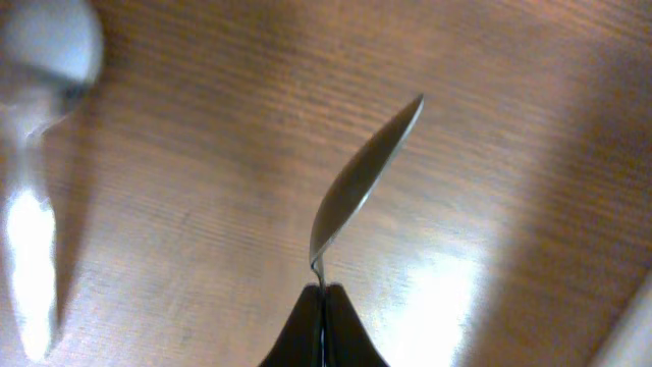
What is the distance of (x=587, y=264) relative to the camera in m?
0.132

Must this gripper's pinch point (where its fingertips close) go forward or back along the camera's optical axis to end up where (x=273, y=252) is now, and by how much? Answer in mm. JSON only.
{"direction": "forward", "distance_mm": 31}

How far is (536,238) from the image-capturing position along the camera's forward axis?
128mm

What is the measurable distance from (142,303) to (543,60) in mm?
172

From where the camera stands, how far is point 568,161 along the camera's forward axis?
0.392 ft

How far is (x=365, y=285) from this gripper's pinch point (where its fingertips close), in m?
0.041

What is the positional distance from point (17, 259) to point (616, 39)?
225mm

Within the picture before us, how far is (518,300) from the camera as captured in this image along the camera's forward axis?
0.137m

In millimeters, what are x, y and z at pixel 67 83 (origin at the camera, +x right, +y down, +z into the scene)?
(-83, -33, 105)

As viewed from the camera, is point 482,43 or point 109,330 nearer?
point 482,43

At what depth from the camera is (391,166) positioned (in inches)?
4.61

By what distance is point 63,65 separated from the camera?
104mm

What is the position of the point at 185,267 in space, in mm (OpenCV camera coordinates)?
(-54, 32, 127)

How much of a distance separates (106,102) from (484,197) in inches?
5.32

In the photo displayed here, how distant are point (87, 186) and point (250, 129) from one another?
2.45 inches

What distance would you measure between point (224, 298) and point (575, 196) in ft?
0.463

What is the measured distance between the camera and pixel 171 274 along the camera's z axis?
128 mm

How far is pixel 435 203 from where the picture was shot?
0.400 ft

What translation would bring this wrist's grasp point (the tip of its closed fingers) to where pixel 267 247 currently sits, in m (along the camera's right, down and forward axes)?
(-0.022, -0.010, 0.030)

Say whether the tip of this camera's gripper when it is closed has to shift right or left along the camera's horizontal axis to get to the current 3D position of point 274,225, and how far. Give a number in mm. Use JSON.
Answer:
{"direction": "left", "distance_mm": 18}

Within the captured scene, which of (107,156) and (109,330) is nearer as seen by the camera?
(107,156)

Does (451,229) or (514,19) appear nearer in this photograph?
(514,19)

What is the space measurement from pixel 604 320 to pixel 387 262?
10.1 centimetres

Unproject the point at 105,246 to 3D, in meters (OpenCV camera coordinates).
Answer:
(-0.083, 0.023, 0.123)

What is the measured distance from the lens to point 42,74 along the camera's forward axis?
10.4 centimetres
